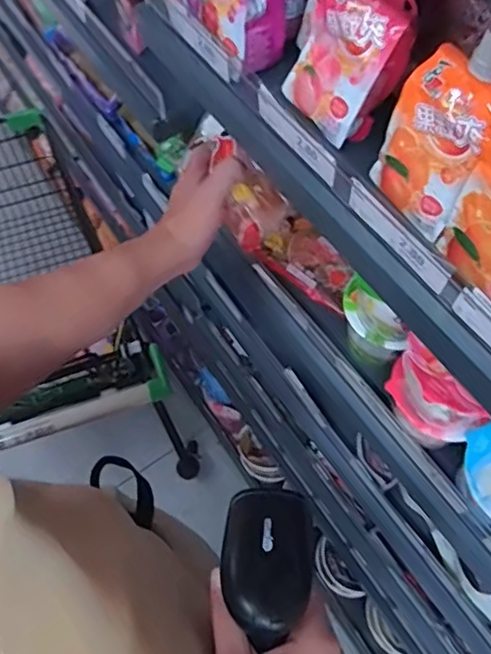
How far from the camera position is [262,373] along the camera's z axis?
1.11 m

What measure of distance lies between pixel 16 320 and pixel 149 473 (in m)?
1.30

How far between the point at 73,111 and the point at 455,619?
1.34 m

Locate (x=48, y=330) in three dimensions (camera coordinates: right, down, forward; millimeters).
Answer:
(-176, 3, 508)

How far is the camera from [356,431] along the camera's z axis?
869 mm

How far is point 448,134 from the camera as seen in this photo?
1.231 ft

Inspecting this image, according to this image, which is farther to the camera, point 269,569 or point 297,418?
point 297,418

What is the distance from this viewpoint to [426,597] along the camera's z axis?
0.95 meters

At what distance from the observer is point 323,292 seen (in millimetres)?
705

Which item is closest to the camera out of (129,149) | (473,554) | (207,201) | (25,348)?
(25,348)

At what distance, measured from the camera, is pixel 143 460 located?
172.4 cm

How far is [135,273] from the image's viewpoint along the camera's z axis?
0.54 meters

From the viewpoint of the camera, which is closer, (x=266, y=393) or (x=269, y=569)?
(x=269, y=569)

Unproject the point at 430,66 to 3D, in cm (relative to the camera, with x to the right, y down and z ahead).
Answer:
(12.2, -17.3, 37.5)

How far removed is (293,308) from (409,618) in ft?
2.52

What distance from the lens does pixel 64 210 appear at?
5.179ft

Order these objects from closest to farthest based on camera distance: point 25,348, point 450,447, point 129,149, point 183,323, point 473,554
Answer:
point 25,348 → point 450,447 → point 473,554 → point 129,149 → point 183,323

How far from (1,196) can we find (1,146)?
0.15 metres

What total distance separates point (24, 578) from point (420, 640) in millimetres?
1048

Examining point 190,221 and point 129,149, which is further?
point 129,149

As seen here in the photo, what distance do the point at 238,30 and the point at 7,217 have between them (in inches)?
48.99

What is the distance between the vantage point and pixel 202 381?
1623mm

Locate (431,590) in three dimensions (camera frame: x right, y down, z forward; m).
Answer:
(0.295, 0.418, 0.947)
